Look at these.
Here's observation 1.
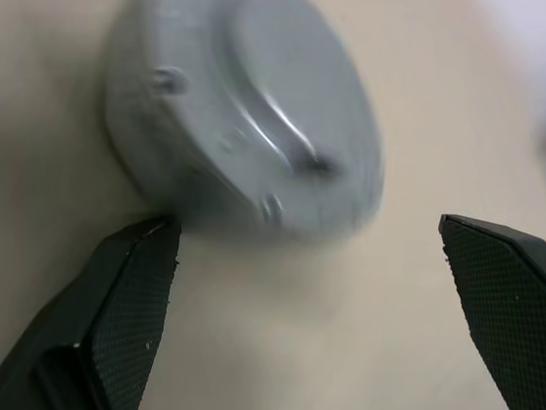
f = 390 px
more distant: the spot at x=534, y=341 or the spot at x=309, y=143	The spot at x=309, y=143
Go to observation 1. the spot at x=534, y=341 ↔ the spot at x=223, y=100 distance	7.2 cm
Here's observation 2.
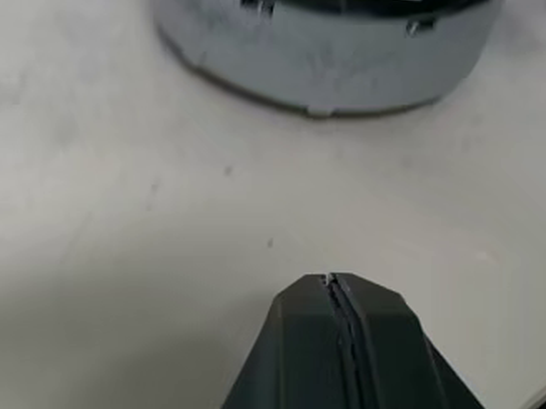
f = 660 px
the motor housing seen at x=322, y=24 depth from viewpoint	13.8 cm
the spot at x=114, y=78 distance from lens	15.4 cm
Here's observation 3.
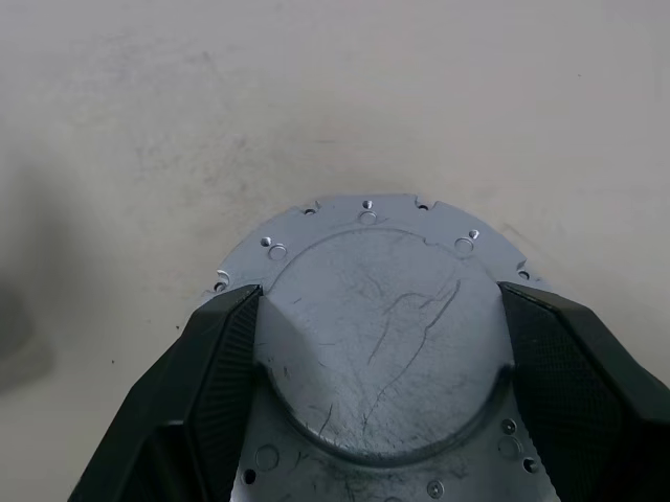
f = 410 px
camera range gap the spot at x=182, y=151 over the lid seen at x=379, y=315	7.8 cm
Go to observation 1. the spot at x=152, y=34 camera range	7.3 cm
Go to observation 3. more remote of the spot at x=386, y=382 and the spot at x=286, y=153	The spot at x=286, y=153
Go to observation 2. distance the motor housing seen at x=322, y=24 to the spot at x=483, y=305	6.5 cm
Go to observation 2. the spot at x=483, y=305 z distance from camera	12.3 cm
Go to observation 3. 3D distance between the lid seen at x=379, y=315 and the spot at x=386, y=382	1.5 cm
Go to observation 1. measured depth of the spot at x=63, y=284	7.5 cm
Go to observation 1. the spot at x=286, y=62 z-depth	9.6 cm
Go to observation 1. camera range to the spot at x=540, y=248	7.3 cm
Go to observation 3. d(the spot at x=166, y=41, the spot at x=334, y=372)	19.2 cm
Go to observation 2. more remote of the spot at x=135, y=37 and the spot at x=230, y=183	The spot at x=135, y=37
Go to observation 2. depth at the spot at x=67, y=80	15.1 cm
